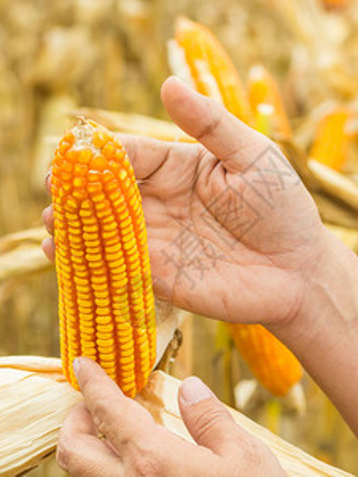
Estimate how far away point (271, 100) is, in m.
1.854
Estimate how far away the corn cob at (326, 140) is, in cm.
218.4
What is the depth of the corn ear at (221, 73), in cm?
150.3
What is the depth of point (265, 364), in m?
1.530
